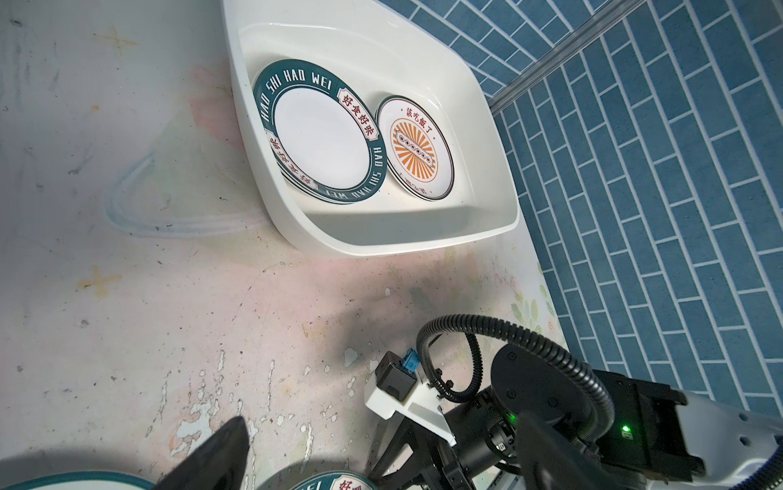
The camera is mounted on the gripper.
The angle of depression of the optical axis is 46 deg.
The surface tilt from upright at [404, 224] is 88 deg.
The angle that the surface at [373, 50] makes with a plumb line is 18 deg.
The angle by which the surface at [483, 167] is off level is 81 deg.
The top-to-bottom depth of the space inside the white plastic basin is 8.7 centimetres.
